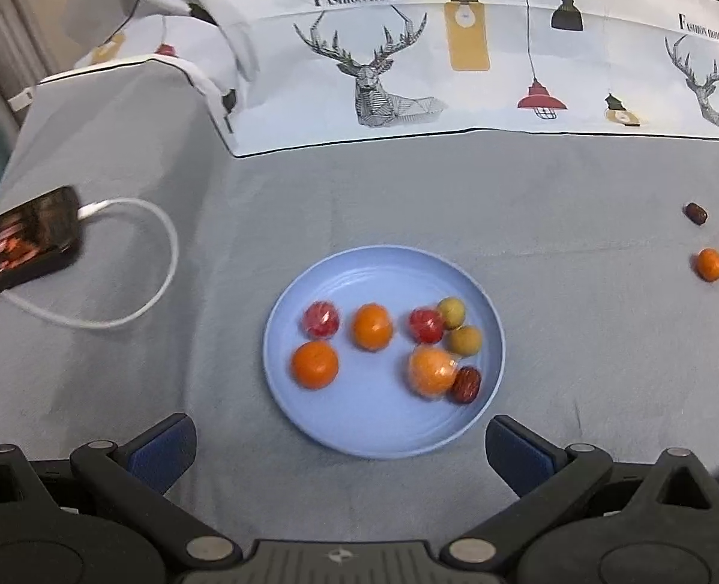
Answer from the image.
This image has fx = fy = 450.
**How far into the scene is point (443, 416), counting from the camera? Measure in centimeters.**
34.1

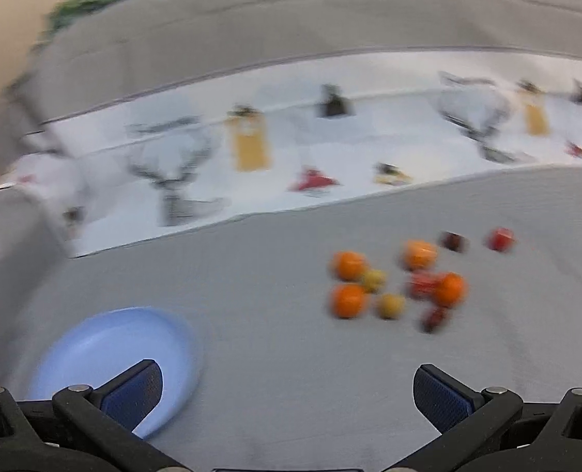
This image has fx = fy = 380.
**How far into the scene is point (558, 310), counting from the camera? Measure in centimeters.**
39.6

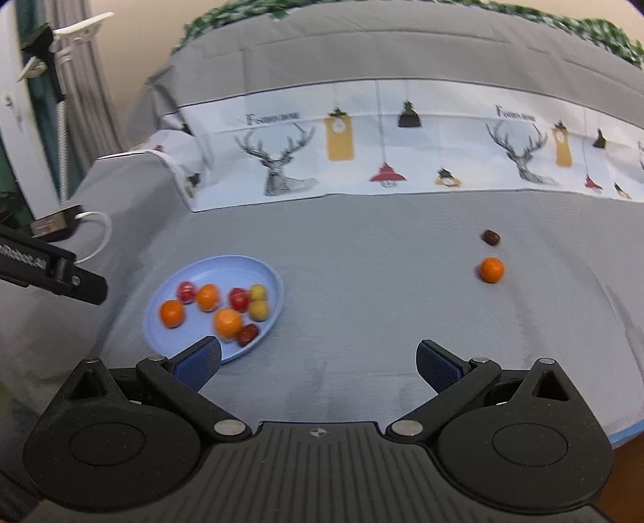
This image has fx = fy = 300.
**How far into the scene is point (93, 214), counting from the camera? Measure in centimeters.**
35.6

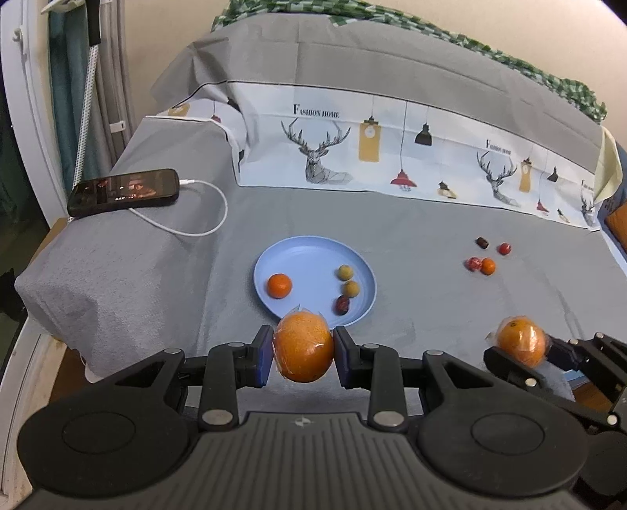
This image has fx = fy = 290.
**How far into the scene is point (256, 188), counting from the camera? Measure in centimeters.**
68.1

